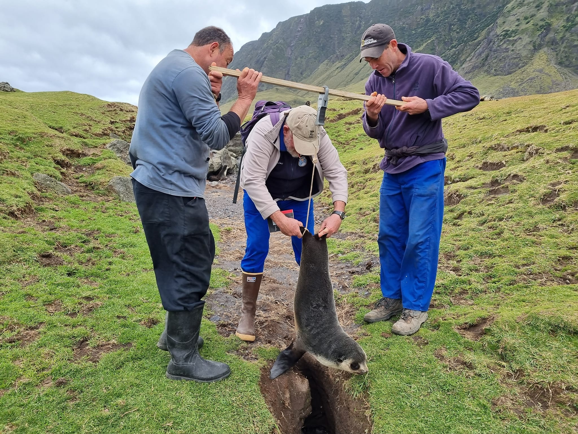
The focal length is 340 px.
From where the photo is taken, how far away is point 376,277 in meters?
6.62

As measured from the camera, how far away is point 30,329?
4.48 meters

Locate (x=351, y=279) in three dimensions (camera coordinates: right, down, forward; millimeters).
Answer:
(1275, 1286, 6930)

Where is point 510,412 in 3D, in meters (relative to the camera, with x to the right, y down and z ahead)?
(2.14, 1.89, 3.27)

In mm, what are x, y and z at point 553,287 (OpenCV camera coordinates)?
(3741, 990, 4777)

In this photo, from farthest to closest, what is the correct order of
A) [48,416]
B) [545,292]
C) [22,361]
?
[545,292], [22,361], [48,416]

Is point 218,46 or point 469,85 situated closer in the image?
point 218,46

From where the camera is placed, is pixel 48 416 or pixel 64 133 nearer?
pixel 48 416

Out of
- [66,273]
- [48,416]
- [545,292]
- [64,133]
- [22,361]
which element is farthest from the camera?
[64,133]

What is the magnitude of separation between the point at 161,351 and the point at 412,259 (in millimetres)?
3510

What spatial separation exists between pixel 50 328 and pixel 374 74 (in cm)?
571

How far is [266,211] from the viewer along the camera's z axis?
13.6 ft

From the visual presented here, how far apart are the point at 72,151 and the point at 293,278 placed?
44.9 feet

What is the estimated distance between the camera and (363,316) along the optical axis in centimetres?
531

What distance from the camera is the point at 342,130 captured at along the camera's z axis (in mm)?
27156

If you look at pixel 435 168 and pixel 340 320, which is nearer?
pixel 435 168

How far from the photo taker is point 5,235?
7.06 metres

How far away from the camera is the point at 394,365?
4117mm

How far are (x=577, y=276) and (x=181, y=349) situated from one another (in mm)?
5533

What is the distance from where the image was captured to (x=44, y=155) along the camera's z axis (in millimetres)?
13859

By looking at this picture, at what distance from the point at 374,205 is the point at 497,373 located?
26.2 feet

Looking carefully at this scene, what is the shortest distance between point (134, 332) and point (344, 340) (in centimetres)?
287

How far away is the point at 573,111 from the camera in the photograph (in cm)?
1141
